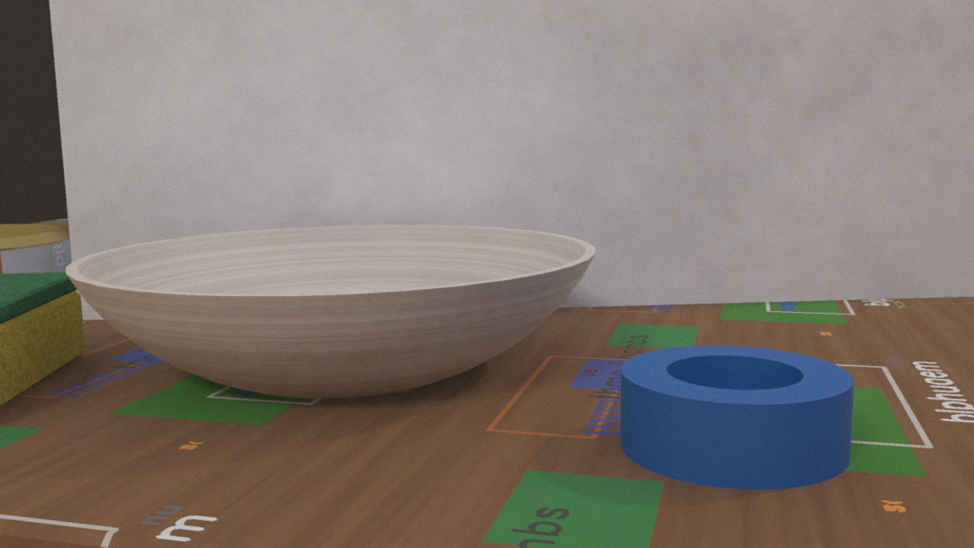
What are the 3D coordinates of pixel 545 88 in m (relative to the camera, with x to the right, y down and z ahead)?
(0.025, -0.078, 0.388)

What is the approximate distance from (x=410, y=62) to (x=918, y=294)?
24.7cm

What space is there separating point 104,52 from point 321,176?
0.329ft

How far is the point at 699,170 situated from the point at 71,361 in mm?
260

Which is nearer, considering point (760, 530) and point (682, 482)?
point (760, 530)

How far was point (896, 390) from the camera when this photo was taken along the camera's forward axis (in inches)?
10.61

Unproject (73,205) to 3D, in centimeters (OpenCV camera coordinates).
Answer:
(-17.3, -2.9, 38.5)

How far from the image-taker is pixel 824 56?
1.288ft

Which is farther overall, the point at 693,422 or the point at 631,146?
the point at 631,146

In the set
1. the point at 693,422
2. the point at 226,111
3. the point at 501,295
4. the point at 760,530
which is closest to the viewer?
the point at 760,530

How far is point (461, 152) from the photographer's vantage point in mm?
390

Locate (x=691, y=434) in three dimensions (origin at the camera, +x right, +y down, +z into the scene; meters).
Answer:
(0.045, 0.035, 0.201)

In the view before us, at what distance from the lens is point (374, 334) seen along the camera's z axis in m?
0.23

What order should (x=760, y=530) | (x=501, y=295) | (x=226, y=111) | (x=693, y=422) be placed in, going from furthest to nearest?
1. (x=226, y=111)
2. (x=501, y=295)
3. (x=693, y=422)
4. (x=760, y=530)

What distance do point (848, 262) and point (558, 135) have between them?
141mm

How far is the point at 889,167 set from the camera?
0.40m

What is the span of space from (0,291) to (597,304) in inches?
9.15

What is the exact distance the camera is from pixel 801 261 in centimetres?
40.6

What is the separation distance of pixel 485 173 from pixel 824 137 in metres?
0.15

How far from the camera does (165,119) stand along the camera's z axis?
1.252 feet

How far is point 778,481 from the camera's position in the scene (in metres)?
0.20

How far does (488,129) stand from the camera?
38.9 cm
